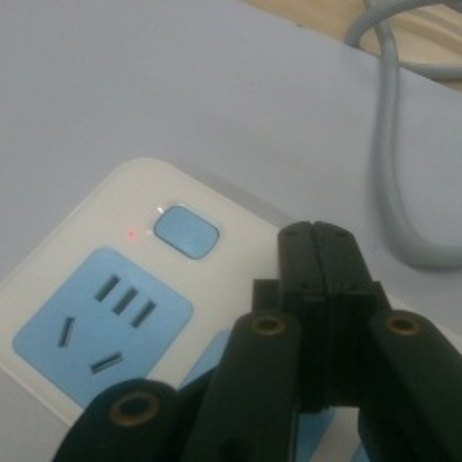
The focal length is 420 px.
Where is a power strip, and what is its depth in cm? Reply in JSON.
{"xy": [60, 289], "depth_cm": 11.1}
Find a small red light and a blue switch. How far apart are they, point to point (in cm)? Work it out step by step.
Small red light: pixel (131, 233), depth: about 11.8 cm
Blue switch: pixel (187, 231), depth: about 11.9 cm
Difference across the image: about 1.6 cm
Depth difference = 11.9 - 11.8 = 0.1 cm
Total distance = sqrt(difference across the image^2 + depth difference^2) = sqrt(1.6^2 + 0.1^2) = 1.6 cm
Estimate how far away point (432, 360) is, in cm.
6.2
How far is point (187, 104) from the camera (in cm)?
17.8
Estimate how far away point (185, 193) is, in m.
0.125
